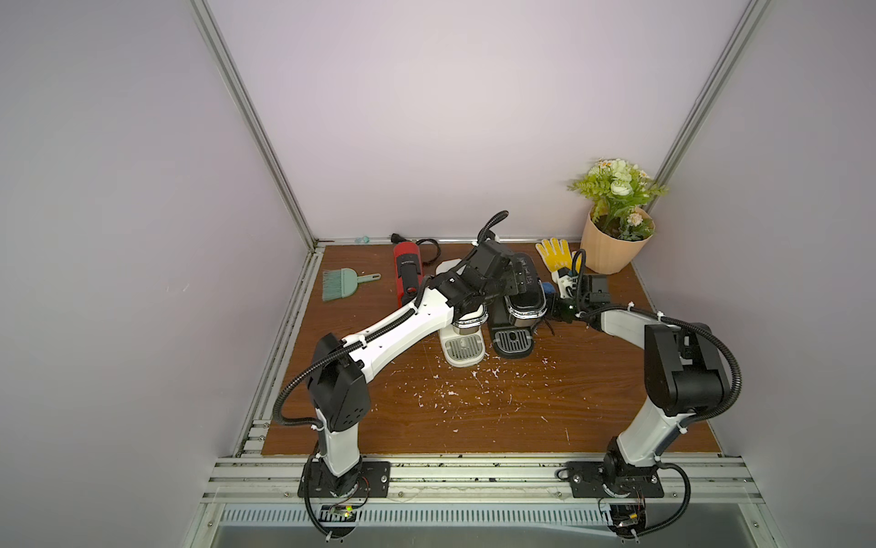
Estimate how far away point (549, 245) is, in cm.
122.2
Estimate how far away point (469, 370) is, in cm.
91.3
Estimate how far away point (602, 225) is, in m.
1.063
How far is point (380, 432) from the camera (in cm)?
82.6
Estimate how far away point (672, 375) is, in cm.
49.5
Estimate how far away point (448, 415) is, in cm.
84.2
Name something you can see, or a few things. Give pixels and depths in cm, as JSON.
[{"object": "red coffee machine", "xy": [409, 261], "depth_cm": 91.3}, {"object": "black power cord", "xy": [394, 238], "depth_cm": 124.6}, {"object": "potted artificial plant", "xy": [620, 221], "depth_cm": 105.4}]
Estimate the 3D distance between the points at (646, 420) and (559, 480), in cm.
29.5
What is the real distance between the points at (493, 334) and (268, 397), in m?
0.644
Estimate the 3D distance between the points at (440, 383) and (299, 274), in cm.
68.3
